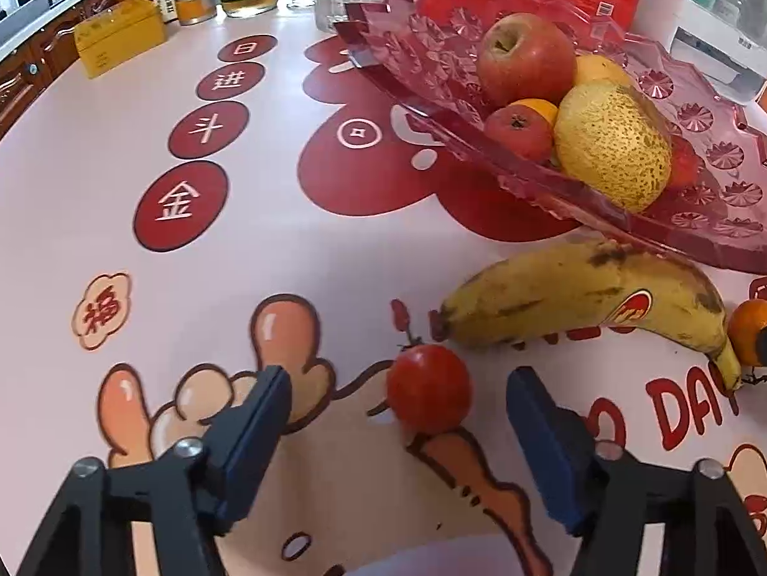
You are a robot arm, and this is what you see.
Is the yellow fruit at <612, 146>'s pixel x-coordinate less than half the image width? no
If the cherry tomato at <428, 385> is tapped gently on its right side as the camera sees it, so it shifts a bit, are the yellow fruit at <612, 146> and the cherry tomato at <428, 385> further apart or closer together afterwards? further apart
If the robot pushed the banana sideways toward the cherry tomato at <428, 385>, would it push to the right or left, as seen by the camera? left
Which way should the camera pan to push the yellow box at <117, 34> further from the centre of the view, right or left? right
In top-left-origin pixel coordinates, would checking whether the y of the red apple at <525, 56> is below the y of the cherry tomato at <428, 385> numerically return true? yes
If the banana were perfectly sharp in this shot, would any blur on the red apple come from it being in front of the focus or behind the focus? behind the focus
